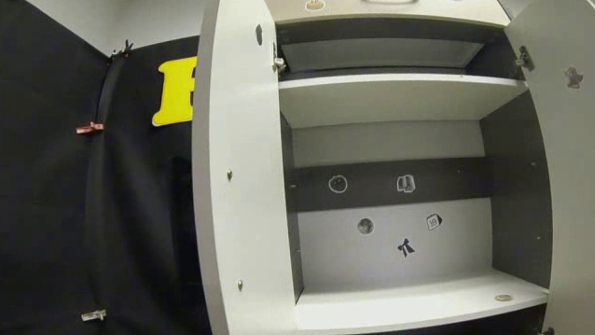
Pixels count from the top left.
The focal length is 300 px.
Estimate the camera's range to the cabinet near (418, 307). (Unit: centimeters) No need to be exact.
~43 cm.

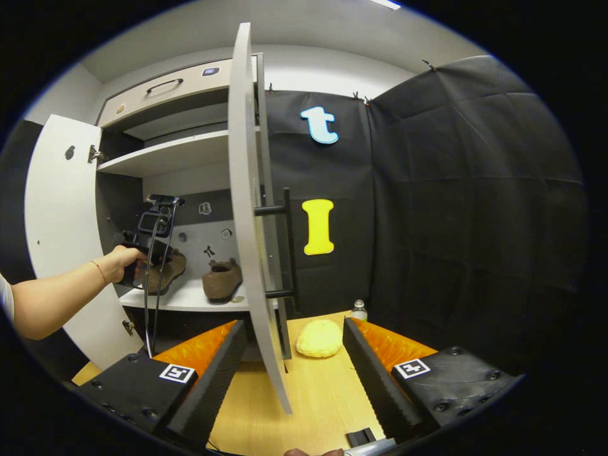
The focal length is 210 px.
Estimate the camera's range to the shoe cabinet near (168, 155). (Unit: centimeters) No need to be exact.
~42 cm.

